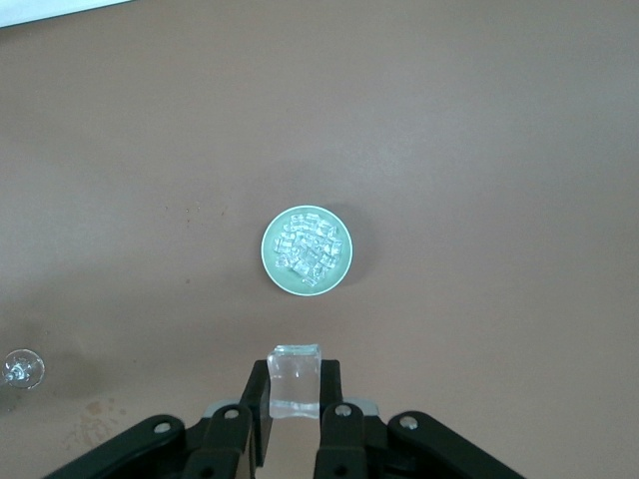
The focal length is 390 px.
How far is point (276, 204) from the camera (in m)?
0.62
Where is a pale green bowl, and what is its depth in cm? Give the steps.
Pixel: (283, 276)
Opposite edges: (262, 250), (351, 250)
Apparent span = 351 − 262 = 89 px
Actual span ≈ 13.6 cm
Depth = focal length × actual span / apparent span = 390 × 13.6 / 89 = 59.6 cm
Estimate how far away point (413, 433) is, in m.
0.10
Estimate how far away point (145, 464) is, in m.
0.10
